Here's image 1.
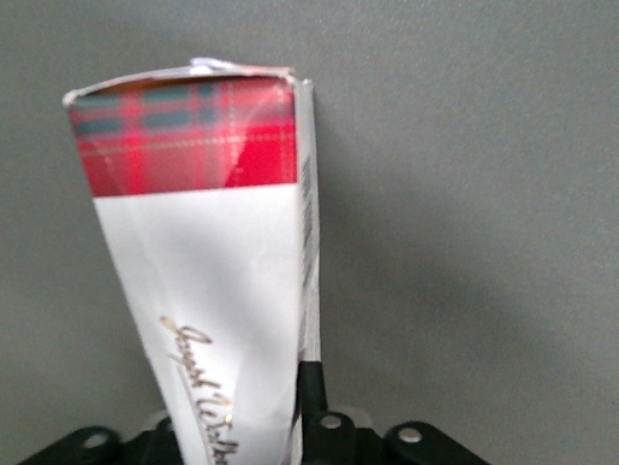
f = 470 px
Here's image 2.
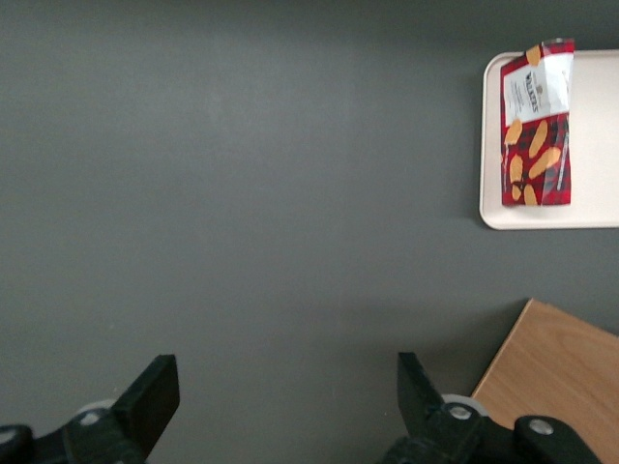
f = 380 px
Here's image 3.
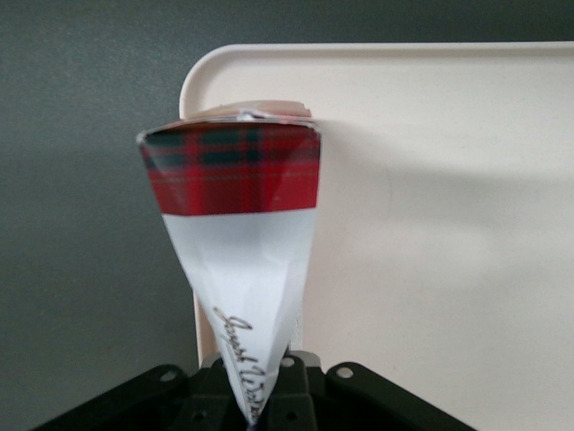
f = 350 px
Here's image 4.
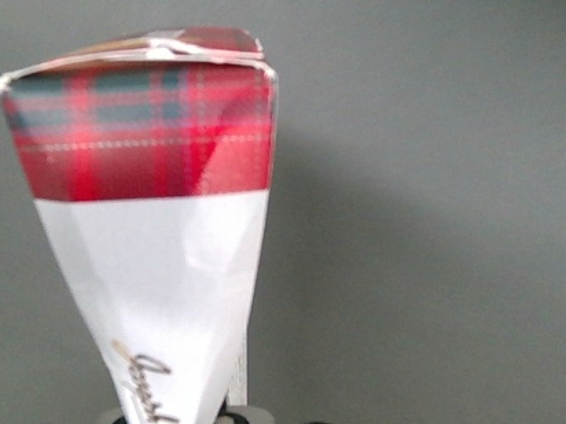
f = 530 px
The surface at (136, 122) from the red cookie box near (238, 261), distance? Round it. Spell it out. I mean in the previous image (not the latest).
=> six inches
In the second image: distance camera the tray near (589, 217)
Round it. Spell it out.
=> twenty-three inches
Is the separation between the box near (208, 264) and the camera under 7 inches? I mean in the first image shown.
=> yes
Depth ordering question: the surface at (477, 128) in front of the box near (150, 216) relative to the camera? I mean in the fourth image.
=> no
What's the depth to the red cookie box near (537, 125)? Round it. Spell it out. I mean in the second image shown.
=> twenty inches
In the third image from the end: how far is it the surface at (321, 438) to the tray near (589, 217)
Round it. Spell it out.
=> twenty-three inches
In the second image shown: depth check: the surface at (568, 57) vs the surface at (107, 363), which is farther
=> the surface at (107, 363)
